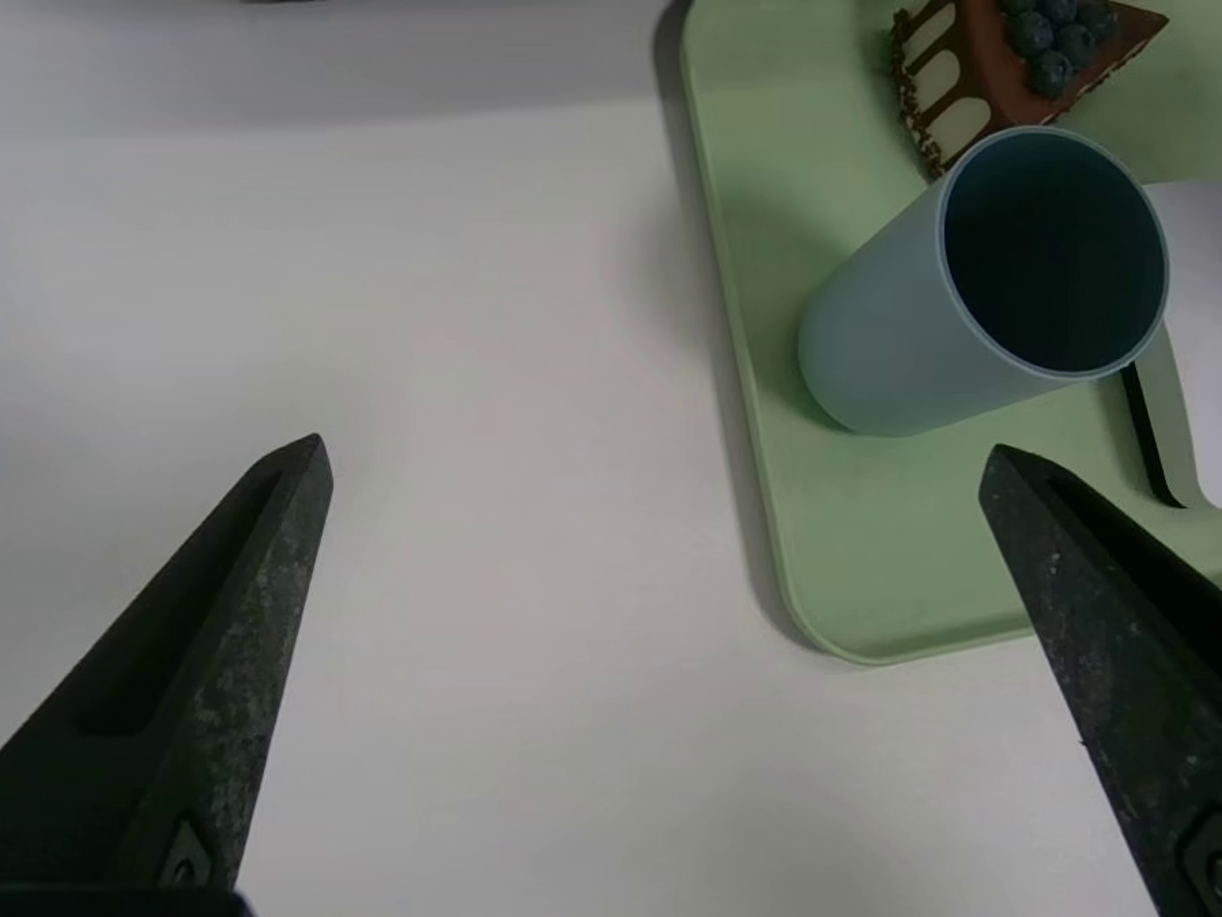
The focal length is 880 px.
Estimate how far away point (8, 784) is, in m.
0.069
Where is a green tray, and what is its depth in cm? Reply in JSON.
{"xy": [897, 593], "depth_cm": 32.4}
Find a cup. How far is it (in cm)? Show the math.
Position in the image: (928, 342)
Opposite edges: (855, 430), (1134, 180)
Apparent size = √((1134 - 855)² + (430 - 180)²) = 375 px
Actual size ≈ 11.0 cm
Distance = focal length · actual size / apparent size = 880 · 11.0 / 375 = 25.8 cm
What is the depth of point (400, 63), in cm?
32.2
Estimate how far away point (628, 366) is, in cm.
32.1
